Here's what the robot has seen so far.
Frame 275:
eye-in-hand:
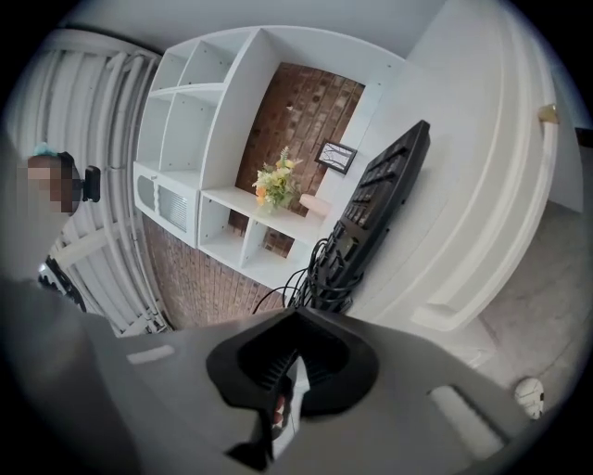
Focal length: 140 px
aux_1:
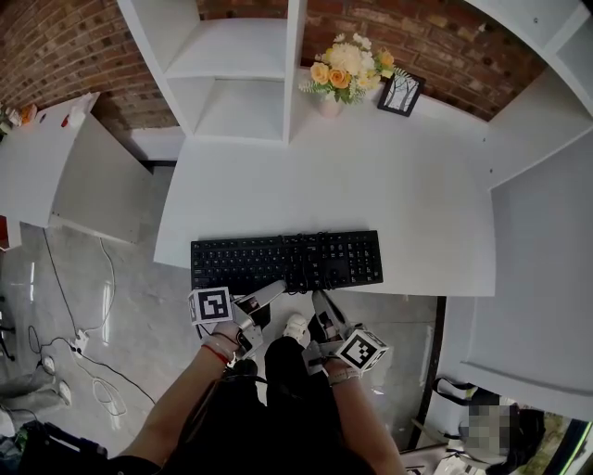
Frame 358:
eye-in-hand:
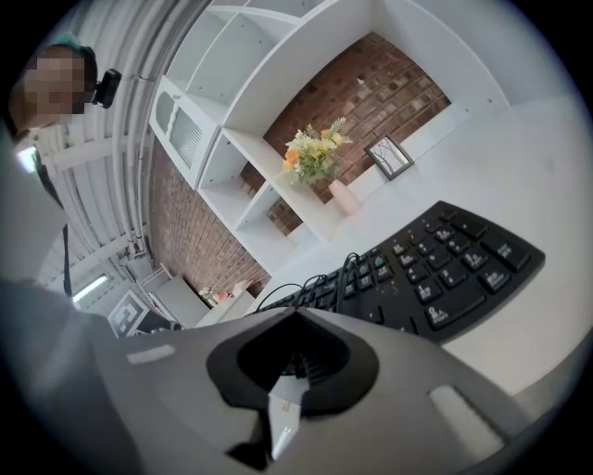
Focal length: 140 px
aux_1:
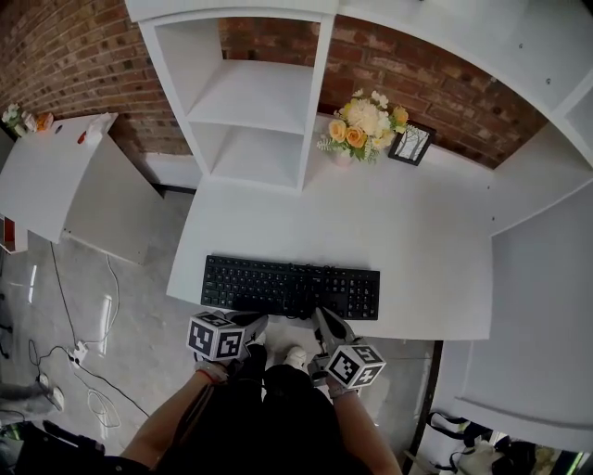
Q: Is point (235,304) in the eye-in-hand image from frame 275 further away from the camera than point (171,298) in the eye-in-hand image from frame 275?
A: no
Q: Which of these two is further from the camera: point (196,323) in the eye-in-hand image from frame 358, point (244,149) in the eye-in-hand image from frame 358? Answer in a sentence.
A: It would be point (196,323) in the eye-in-hand image from frame 358.
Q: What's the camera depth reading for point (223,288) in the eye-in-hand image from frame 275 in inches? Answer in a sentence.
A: Point (223,288) in the eye-in-hand image from frame 275 sits about 44.9 in away.
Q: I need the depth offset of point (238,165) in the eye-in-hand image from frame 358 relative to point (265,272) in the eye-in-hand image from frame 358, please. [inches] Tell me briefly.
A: Something like -17.5 in.
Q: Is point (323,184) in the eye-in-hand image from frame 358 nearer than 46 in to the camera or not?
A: yes
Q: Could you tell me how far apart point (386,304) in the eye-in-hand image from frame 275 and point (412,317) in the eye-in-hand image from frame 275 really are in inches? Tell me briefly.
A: roughly 1.3 in
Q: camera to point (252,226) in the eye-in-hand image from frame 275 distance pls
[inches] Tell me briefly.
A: I'd say 19.7 in.
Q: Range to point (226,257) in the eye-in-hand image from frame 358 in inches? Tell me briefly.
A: Close to 44.2 in.
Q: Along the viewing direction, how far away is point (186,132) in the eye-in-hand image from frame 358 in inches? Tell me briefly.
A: Estimated at 15.1 in.
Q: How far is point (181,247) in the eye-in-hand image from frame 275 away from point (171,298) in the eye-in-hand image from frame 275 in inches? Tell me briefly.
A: approx 50.7 in
